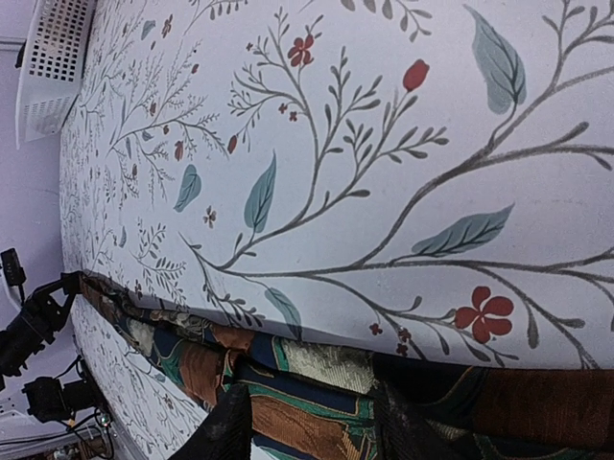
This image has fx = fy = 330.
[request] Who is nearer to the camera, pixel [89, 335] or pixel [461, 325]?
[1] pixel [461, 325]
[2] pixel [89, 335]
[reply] [1]
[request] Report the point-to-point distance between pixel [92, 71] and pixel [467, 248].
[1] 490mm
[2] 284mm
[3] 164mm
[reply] [1]
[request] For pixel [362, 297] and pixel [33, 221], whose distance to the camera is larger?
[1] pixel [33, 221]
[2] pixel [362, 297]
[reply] [1]
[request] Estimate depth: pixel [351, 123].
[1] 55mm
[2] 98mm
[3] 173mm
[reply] [2]
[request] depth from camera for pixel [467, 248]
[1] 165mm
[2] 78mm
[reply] [2]
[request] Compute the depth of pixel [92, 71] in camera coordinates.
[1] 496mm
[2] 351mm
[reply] [2]
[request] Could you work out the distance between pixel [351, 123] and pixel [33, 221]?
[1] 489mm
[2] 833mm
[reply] [2]
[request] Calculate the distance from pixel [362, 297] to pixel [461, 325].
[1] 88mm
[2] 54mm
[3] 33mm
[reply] [3]
